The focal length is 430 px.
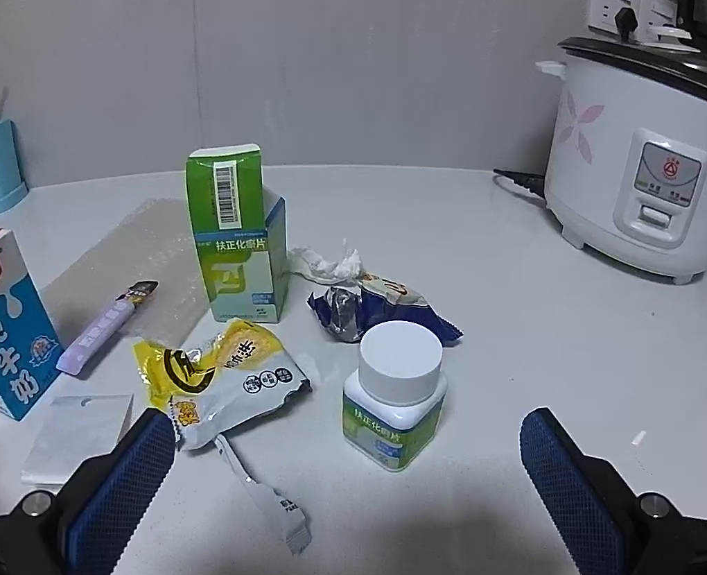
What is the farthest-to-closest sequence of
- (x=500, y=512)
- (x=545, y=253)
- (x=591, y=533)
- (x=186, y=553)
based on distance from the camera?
(x=545, y=253), (x=500, y=512), (x=186, y=553), (x=591, y=533)

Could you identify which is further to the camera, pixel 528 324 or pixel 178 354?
pixel 528 324

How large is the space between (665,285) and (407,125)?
0.37 metres

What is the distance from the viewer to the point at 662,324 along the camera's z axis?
0.30 m

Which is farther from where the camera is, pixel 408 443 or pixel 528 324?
pixel 528 324

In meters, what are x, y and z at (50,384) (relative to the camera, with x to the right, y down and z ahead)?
(-0.206, 0.065, 0.232)

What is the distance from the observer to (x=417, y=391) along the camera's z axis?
0.17 m

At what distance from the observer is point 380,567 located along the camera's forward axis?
15.9 cm

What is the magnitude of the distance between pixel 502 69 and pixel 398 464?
0.50 m

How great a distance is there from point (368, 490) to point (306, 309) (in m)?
0.15

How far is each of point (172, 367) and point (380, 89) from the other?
423 mm

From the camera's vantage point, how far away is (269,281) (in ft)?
0.90

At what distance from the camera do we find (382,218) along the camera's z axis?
0.43 metres

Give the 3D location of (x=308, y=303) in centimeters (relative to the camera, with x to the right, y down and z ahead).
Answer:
(-3.1, 1.1, 29.3)

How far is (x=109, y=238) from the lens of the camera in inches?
15.43

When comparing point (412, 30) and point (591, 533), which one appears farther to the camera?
point (412, 30)

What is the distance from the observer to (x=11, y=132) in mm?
473

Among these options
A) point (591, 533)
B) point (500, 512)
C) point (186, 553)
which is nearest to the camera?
point (591, 533)

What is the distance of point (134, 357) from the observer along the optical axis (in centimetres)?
26.0

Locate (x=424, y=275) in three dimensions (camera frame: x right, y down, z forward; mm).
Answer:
(58, -10, 349)

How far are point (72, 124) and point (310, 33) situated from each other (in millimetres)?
362

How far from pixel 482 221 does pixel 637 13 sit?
41.1 cm

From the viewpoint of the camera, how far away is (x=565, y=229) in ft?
1.34
